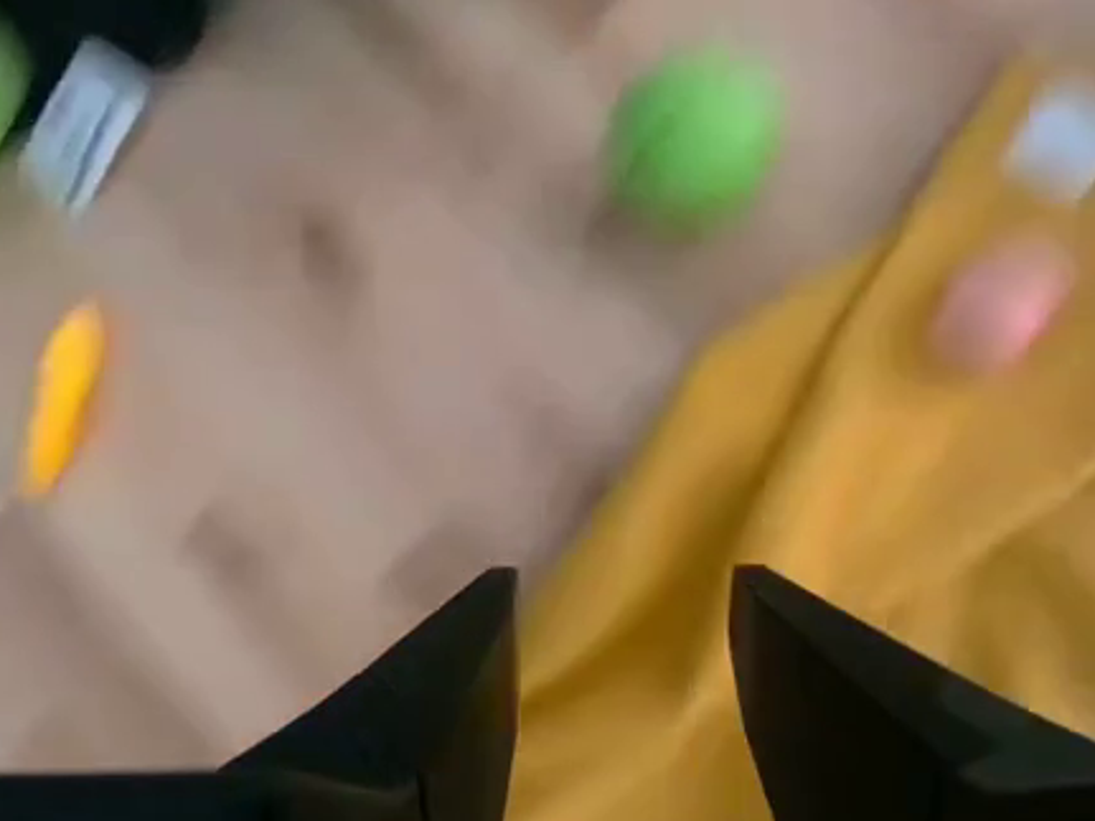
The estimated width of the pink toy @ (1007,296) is 2.8 cm.
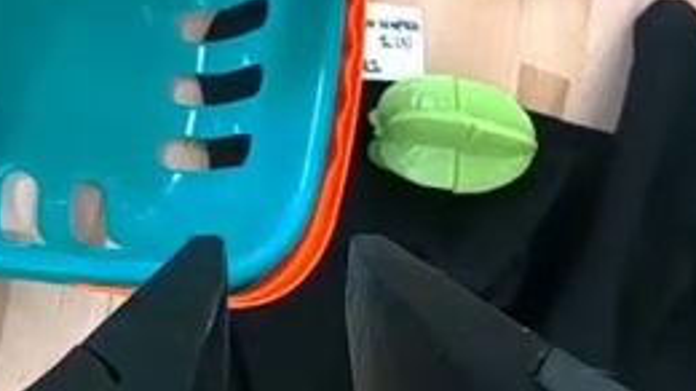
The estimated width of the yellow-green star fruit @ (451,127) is 4.8 cm.
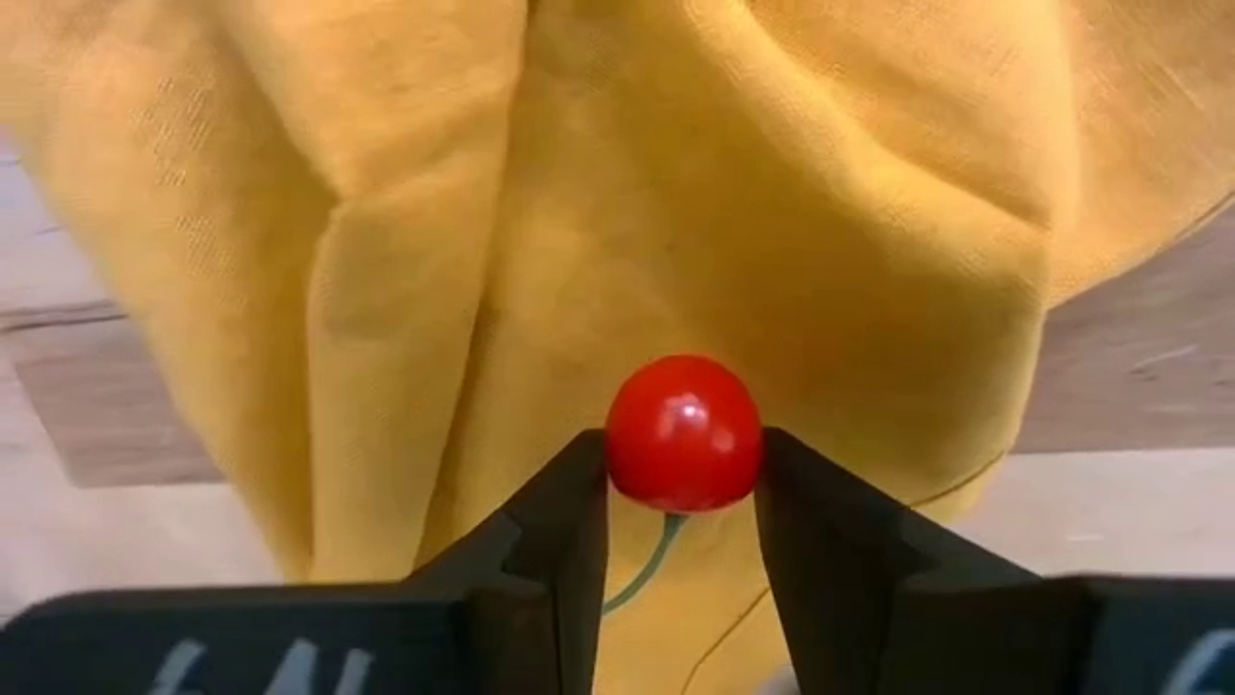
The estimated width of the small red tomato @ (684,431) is 2.4 cm.
